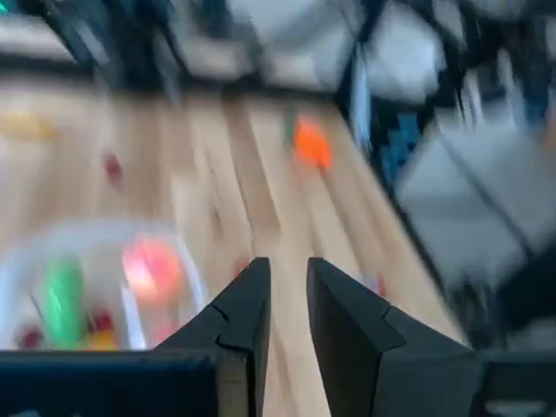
- Find the depth of the spot at pixel column 118, row 250.
A: 76.9 cm
B: 36.6 cm
- B
- Pick the nearer of the spot at pixel column 86, row 214 and the spot at pixel column 240, row 184.
A: the spot at pixel column 86, row 214
B: the spot at pixel column 240, row 184
- A
- Estimate how far from the lens the spot at pixel column 89, row 155 is.
A: 47.7 cm
B: 21.8 cm
C: 10.0 cm
D: 4.5 cm
- A
- Measure the straight-line distance from the spot at pixel column 86, row 214 to the spot at pixel column 118, row 250.
A: 4.2 cm
B: 2.2 cm
C: 8.2 cm
D: 1.1 cm
- C
- the spot at pixel column 297, row 290 or the spot at pixel column 105, row 320 nearer to camera
A: the spot at pixel column 297, row 290
B: the spot at pixel column 105, row 320
- B
- How much distance lies between the spot at pixel column 89, row 155 and the spot at pixel column 297, row 290, point to point?
A: 64.4 cm
B: 131.2 cm
C: 31.6 cm
- C
- What is the direct line distance between the spot at pixel column 240, row 184 and the spot at pixel column 105, row 320?
A: 52.8 cm
B: 5.9 cm
C: 25.4 cm
D: 12.2 cm
- C
